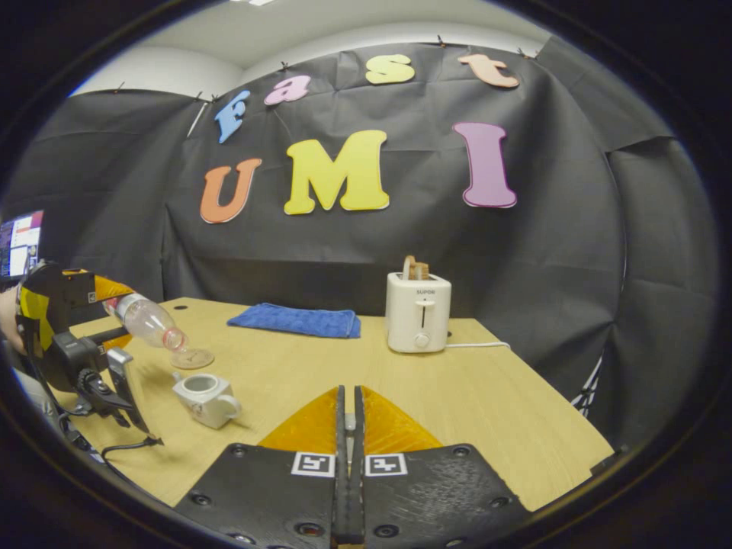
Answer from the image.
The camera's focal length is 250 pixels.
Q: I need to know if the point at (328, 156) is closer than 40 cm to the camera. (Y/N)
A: N
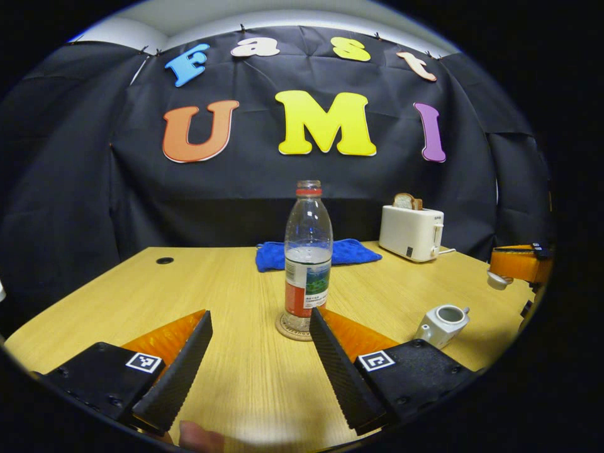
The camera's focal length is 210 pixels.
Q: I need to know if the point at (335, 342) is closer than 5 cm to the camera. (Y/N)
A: N
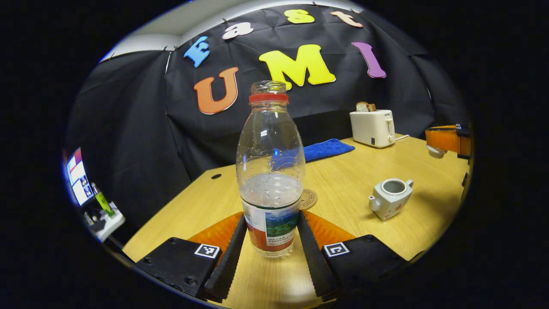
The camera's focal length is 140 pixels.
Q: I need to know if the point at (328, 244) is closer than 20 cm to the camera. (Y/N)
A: Y
